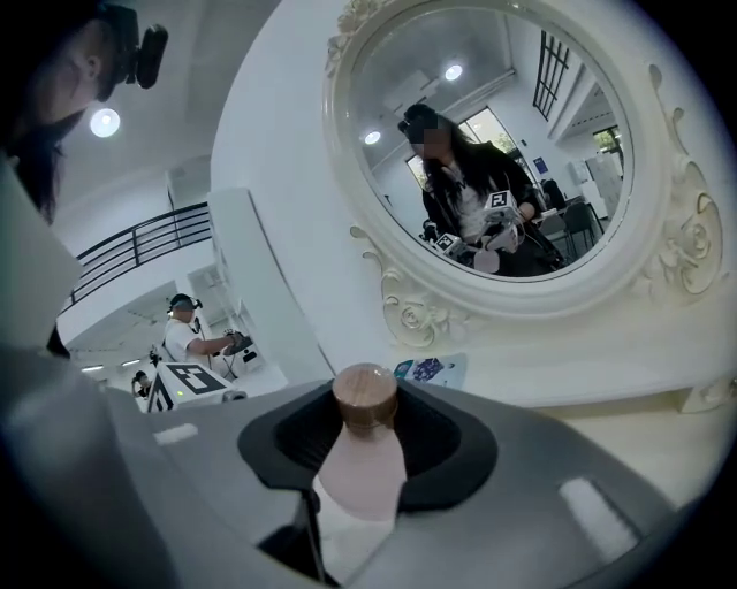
Is the spot at (240,292) in front of the spot at (430,284), as seen from the camera? Write 1 for yes and 0 for no.
=> 0
please estimate depth for the round wooden cap at pixel (365,398)
Answer in mm. No need to be exact.
=> 86 millimetres
Checking: how far is the spot at (423,375) from my camera right now in mm? No need to be exact.
=> 294 millimetres
